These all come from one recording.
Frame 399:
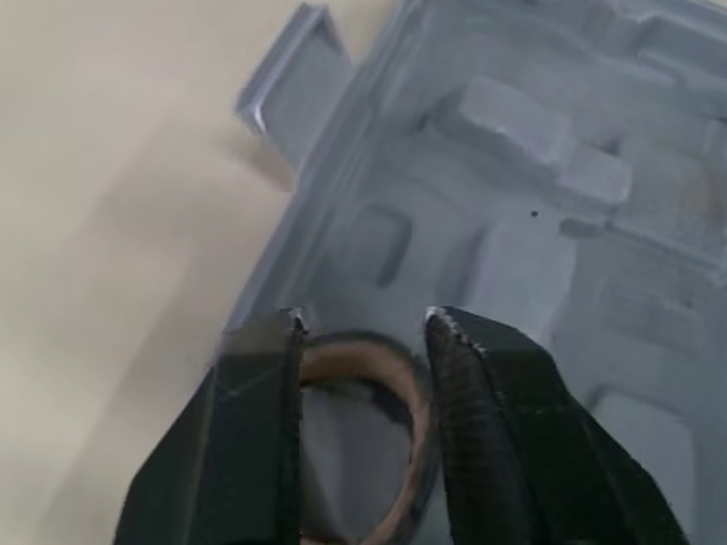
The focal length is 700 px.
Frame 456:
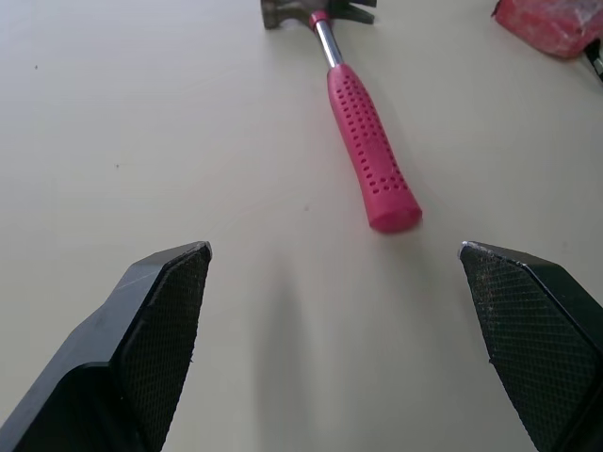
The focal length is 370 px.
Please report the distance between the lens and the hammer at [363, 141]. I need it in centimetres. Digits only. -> 17.0
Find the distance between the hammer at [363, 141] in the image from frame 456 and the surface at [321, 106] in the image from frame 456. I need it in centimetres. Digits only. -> 4.1
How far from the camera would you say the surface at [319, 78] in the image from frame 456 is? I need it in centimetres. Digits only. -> 20.9
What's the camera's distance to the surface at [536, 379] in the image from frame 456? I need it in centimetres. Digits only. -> 7.0
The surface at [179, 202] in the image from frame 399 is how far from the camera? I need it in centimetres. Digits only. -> 16.4
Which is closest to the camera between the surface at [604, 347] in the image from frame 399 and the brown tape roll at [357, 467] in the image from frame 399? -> brown tape roll at [357, 467] in the image from frame 399
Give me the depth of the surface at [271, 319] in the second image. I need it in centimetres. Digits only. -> 13.8
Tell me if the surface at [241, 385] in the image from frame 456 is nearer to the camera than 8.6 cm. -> No.
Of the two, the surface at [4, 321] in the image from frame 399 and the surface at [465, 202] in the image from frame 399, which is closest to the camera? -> surface at [4, 321] in the image from frame 399
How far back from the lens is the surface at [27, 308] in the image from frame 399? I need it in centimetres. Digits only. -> 14.3
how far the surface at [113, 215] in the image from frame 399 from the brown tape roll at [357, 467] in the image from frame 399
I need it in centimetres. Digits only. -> 8.1
